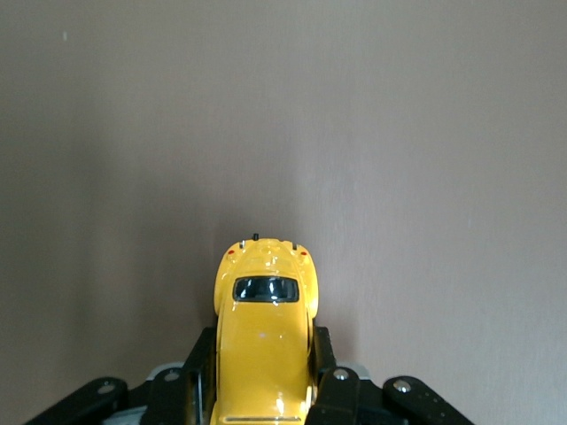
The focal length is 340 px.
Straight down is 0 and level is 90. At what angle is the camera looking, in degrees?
5

